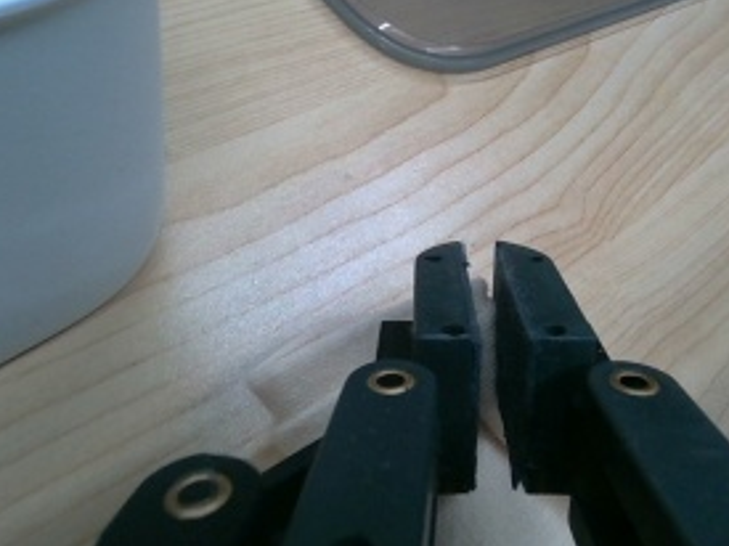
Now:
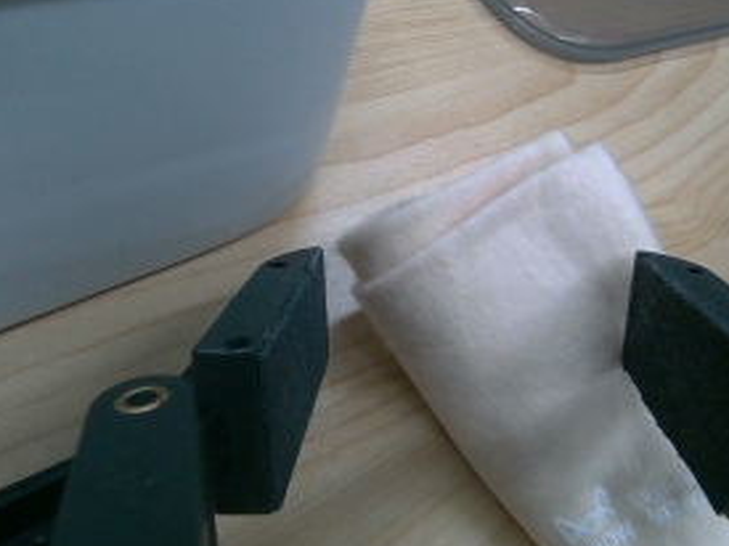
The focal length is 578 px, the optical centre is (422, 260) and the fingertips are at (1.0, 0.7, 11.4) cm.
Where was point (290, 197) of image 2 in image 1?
[129, 270]
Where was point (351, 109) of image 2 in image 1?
[203, 156]
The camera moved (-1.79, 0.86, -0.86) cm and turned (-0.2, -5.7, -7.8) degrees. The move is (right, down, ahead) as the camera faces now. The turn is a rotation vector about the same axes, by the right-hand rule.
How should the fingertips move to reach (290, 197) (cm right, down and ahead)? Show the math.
Match in image 1: (129, 270)
Lens distortion: small
With the camera's turn undone = (129, 270) rotated by (0.2, 5.7, 7.8) degrees = (199, 233)
Parallax in x = 199 - 290 = -91 px
Pixels from centre = 199 - 422 = -223 px
Depth = (focal length · move right - pixels from centre · move ahead) / parallax = (578 · (-1.79) - (-223) · (-0.86)) / (-91) = (-1034.62 - 191.78) / (-91) = -1226.4 / (-91) = 13.5 cm
Right of the camera = (x - centre x) · depth / focal length = (290 - 422) · 13.5 / 578 = -3.1 cm
Down from the camera = (y - centre y) · depth / focal length = (197 - 260) · 13.5 / 578 = -1.5 cm
Offset = (right, down, depth) - fingertips = (-3.1, -1.5, 13.5) - (1.0, 0.7, 11.4) = (-4.1, -2.2, 2.1) cm
Is that point where the fingertips would close? no
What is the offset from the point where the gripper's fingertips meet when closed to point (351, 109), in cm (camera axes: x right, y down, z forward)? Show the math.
Match in image 1: (203, 156)
Lens distortion: small
With the camera's turn undone = (203, 156) rotated by (0.2, 5.7, 7.8) degrees = (282, 133)
Parallax in x = 282 - 351 = -69 px
Pixels from centre = 282 - 422 = -140 px
Depth = (focal length · move right - pixels from centre · move ahead) / parallax = (578 · (-1.79) - (-140) · (-0.86)) / (-69) = (-1034.62 - 120.4) / (-69) = -1155.02 / (-69) = 16.7 cm
Right of the camera = (x - centre x) · depth / focal length = (351 - 422) · 16.7 / 578 = -2.1 cm
Down from the camera = (y - centre y) · depth / focal length = (109 - 260) · 16.7 / 578 = -4.4 cm
Offset = (right, down, depth) - fingertips = (-2.1, -4.4, 16.7) - (1.0, 0.7, 11.4) = (-3.1, -5.1, 5.3) cm
Is that point where the fingertips would close? no
